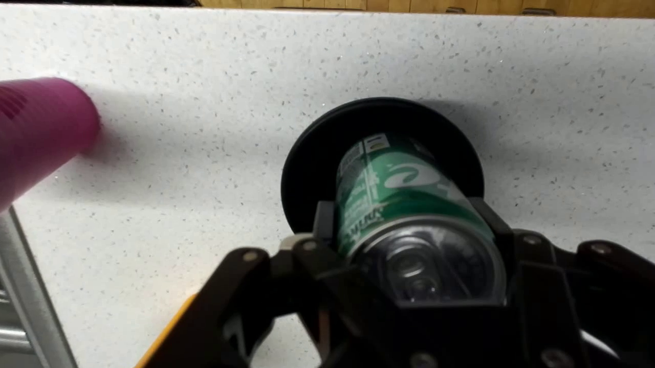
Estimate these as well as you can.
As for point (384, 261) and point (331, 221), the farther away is point (331, 221).
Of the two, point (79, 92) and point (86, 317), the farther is point (86, 317).
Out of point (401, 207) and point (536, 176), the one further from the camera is point (536, 176).
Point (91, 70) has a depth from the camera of 10.7 inches.
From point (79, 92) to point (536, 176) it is 13.5 inches.
